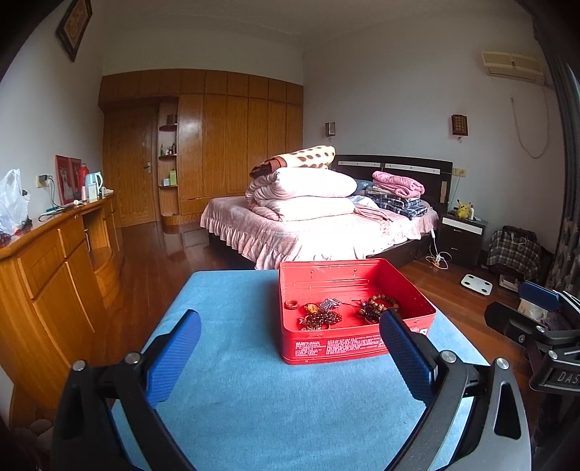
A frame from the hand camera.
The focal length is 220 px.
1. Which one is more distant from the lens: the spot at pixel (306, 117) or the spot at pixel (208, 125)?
The spot at pixel (306, 117).
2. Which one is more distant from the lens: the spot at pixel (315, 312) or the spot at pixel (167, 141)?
The spot at pixel (167, 141).
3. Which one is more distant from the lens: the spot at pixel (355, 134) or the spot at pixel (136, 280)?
The spot at pixel (355, 134).
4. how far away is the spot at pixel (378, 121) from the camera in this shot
8.4 feet.
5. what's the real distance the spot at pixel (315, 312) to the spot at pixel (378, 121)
10.1 feet.
